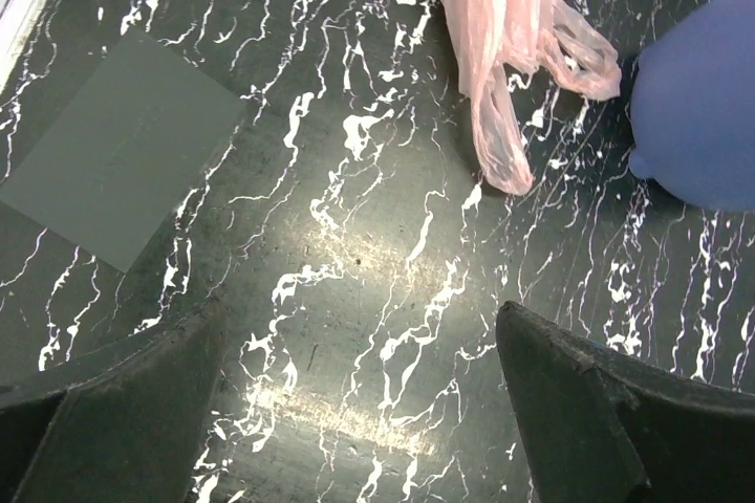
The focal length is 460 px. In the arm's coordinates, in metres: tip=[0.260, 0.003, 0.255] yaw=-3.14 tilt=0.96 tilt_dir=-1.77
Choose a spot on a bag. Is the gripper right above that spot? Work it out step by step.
Bag: at (515, 31)
Going straight down, the gripper lands at: (285, 292)
Gap right in the picture ~ 0.180 m
Gap up in the picture ~ 0.218 m
Picture right, in the arm's axes = (cos(yaw), sin(yaw)) = (cos(-3.14), sin(-3.14)) = (-1.000, -0.002)
Picture up, in the arm's axes = (-sin(yaw), cos(yaw)) = (0.002, -1.000)
Move = gap right * picture right + gap up * picture up = 0.180 * (-1.000, -0.002) + 0.218 * (0.002, -1.000) = (-0.180, -0.218) m
New position = tip + move = (0.260, 0.003) + (-0.180, -0.218) = (0.080, -0.215) m
Length of the move = sqrt((-0.180)**2 + (-0.218)**2) = 0.283 m
Lined up (within 0.02 m)? 0.283 >= 0.02, so no
